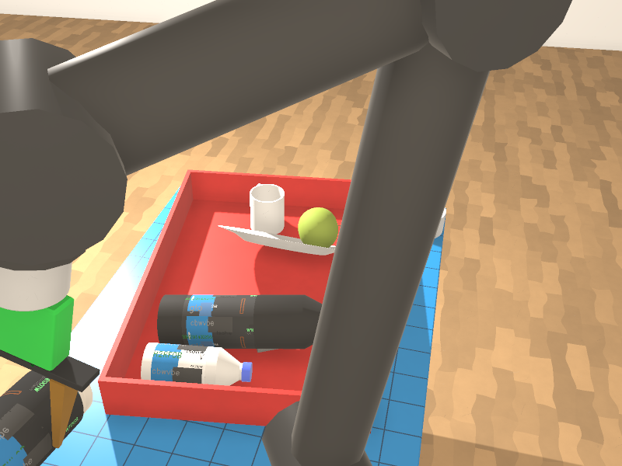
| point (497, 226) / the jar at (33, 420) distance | 2.177 m |
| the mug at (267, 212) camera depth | 1.322 m |
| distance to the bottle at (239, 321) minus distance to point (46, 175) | 0.650 m |
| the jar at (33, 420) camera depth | 0.529 m |
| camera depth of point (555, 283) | 2.219 m |
